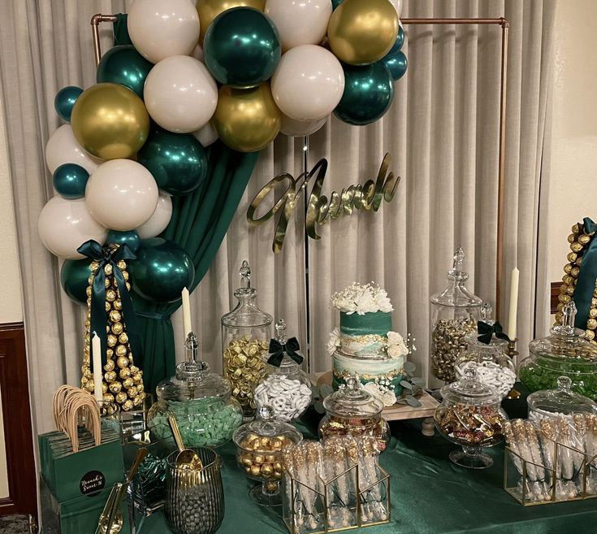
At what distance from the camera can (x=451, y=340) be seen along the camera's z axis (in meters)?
1.87

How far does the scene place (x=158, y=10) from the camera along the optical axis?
159 centimetres

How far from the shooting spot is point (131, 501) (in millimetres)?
1253

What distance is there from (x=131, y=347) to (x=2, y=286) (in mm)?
668

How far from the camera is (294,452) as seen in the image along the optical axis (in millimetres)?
1312

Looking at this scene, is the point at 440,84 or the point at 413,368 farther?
the point at 440,84

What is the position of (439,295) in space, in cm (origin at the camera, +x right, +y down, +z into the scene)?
(44, 9, 194)

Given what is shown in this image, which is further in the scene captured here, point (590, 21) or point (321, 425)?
point (590, 21)

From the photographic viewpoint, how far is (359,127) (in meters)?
2.18

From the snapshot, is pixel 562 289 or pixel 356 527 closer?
pixel 356 527

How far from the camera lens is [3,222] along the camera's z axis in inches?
81.7

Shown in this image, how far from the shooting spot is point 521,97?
2.28 m

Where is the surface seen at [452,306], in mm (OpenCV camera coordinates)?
(472, 122, 1889)

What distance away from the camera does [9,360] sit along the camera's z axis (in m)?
2.16

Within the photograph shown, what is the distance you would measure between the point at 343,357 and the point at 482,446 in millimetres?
437

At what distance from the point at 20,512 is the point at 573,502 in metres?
1.87

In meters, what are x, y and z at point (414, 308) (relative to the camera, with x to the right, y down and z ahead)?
(0.44, 0.16, 2.31)

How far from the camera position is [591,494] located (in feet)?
4.52

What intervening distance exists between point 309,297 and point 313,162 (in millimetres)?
482

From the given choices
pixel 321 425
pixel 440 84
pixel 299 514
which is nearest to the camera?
pixel 299 514

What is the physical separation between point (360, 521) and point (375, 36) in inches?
46.4

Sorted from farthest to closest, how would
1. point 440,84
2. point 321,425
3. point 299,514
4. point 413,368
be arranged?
1. point 440,84
2. point 413,368
3. point 321,425
4. point 299,514

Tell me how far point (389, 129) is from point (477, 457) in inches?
46.8
